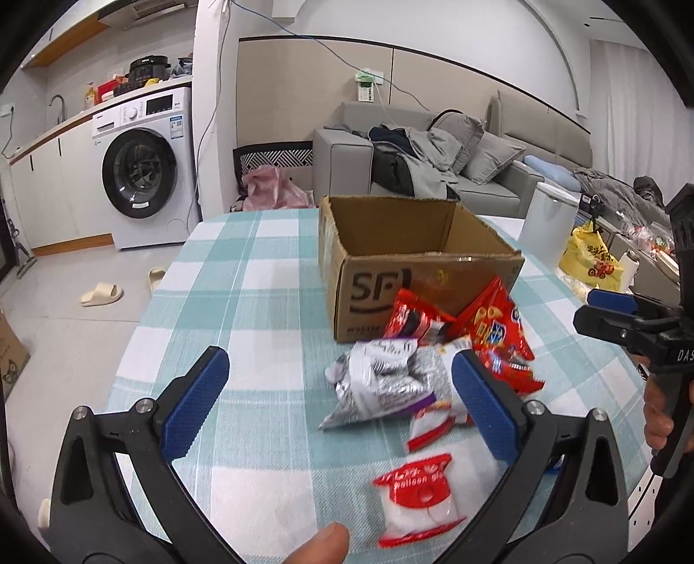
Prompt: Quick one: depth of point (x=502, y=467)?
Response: 15.3 centimetres.

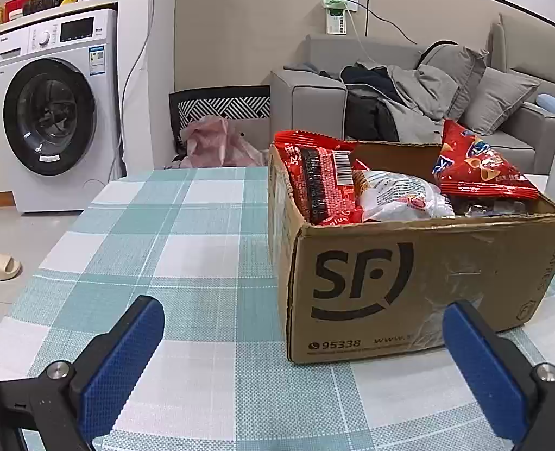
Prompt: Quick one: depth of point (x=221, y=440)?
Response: 15.9 centimetres.

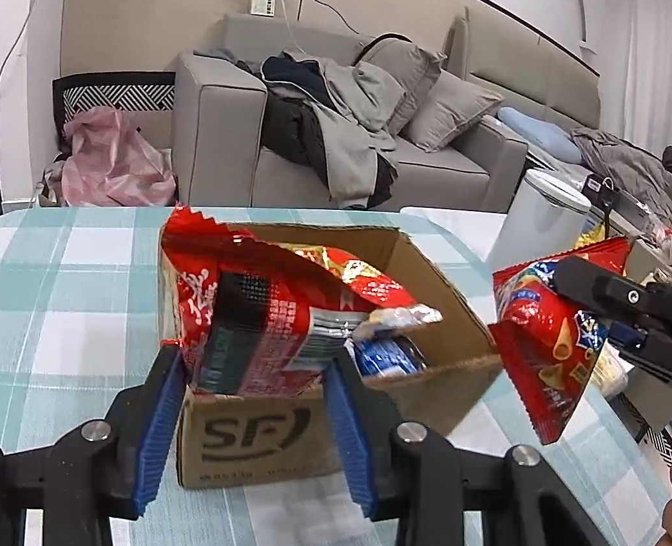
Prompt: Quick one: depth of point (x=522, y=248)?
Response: 62.2 centimetres.

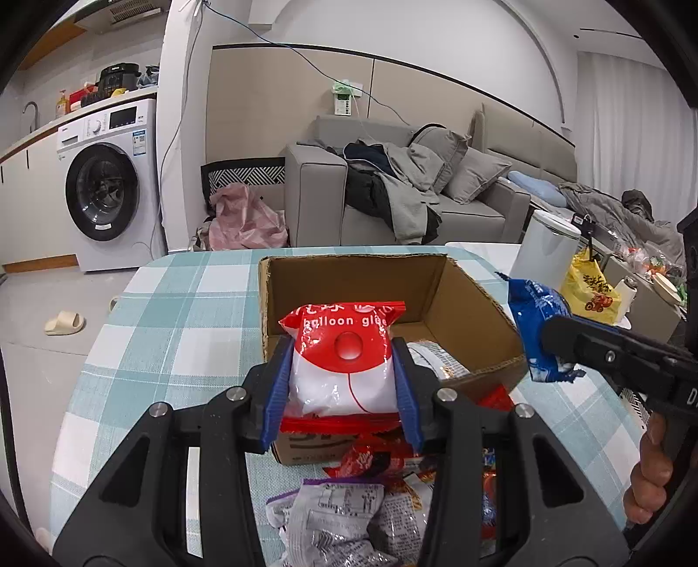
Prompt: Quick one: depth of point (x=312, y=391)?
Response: 10.0 centimetres.

